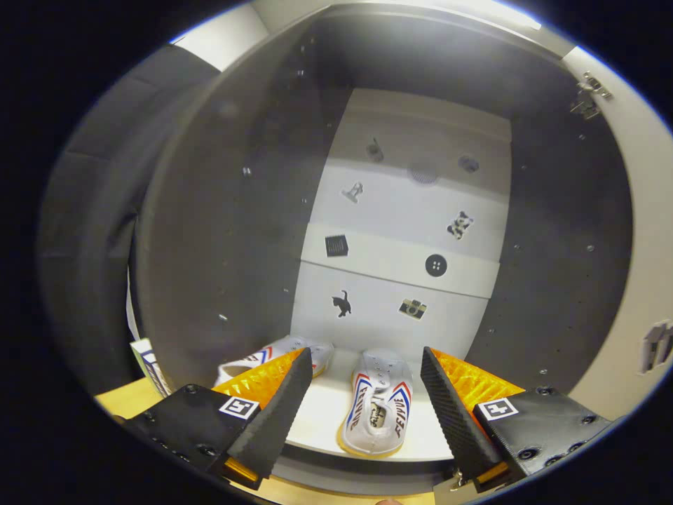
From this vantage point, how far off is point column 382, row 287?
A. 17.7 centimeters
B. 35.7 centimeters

B. 35.7 centimeters

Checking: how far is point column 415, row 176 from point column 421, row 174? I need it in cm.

1.3 centimeters.

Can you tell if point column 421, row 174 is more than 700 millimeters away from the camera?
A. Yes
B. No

B. No

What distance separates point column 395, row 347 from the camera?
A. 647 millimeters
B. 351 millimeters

B. 351 millimeters

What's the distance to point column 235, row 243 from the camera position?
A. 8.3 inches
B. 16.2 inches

A. 8.3 inches

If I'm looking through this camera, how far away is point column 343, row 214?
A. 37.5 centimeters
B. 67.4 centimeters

A. 37.5 centimeters

